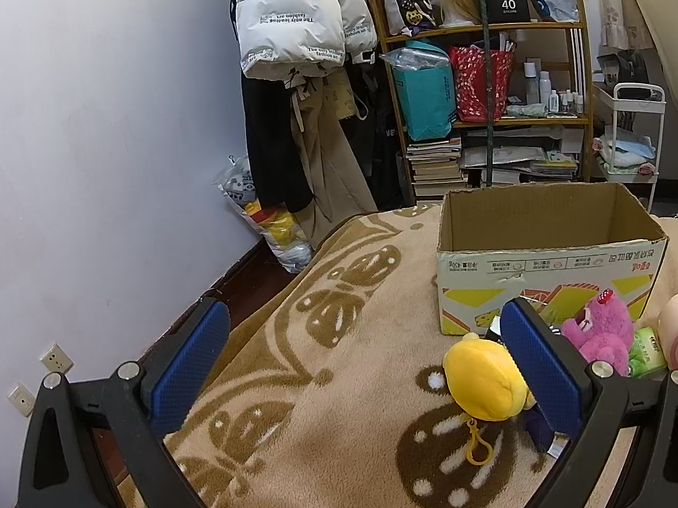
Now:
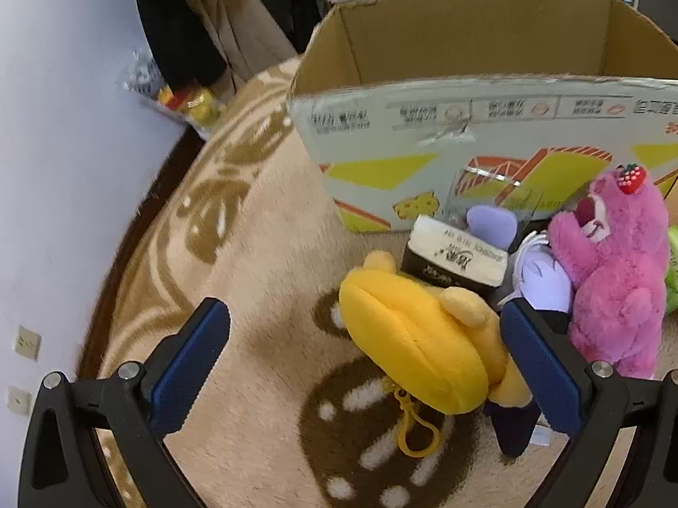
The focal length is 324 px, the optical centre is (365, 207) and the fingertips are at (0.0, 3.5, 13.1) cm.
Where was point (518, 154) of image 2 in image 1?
[546, 288]
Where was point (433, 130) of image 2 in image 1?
[505, 275]
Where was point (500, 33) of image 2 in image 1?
[544, 215]
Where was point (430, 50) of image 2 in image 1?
[500, 224]
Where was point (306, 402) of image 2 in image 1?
[405, 431]
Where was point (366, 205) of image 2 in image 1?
[460, 316]
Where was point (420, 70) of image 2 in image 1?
[498, 238]
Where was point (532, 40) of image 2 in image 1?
[564, 218]
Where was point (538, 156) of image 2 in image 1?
[556, 289]
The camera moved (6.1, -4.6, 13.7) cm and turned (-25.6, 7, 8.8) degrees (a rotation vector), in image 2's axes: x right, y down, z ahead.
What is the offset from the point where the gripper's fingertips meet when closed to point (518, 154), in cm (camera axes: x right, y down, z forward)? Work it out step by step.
Match in image 1: (546, 288)
Lens distortion: too large to triangulate
Depth by eye ≈ 14.6 cm
Right of the camera ≈ 7.6 cm
Down from the camera ≈ -2.7 cm
From the fingertips = (right, down, depth) − fingertips = (7.6, -2.7, 14.6) − (0.0, 3.5, 13.1) = (7.6, -6.2, 1.5) cm
Between the fingers? no
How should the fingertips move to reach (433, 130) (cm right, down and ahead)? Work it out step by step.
Match in image 1: (505, 275)
Lens distortion: too large to triangulate
Depth by eye ≈ 14.0 cm
Right of the camera ≈ 3.0 cm
Down from the camera ≈ -3.5 cm
From the fingertips = (right, down, depth) − fingertips = (3.0, -3.5, 14.0) − (0.0, 3.5, 13.1) = (3.0, -7.0, 0.9) cm
Between the fingers? no
